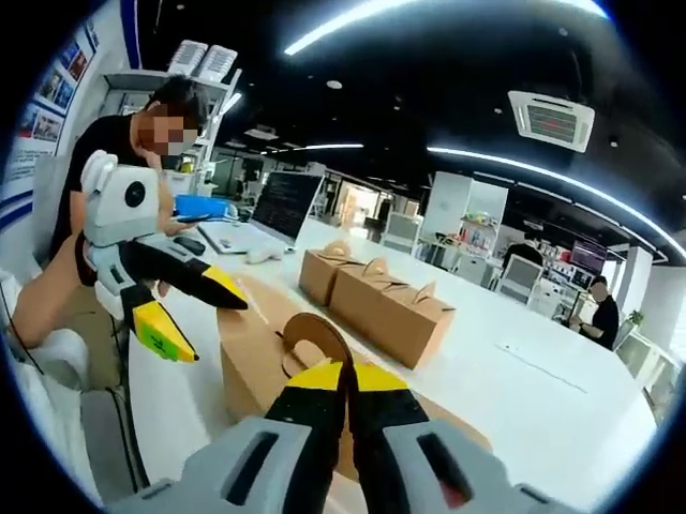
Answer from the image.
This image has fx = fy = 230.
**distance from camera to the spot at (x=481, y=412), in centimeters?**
Somewhere near 20.4 centimeters.

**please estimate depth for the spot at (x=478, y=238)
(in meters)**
That's 3.404 meters.

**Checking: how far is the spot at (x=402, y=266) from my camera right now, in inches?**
Depth: 36.5 inches.

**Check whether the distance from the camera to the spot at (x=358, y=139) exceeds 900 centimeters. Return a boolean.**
false

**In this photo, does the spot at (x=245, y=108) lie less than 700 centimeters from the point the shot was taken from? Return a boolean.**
true

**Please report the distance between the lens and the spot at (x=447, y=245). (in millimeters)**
About 3195 millimeters from the camera.

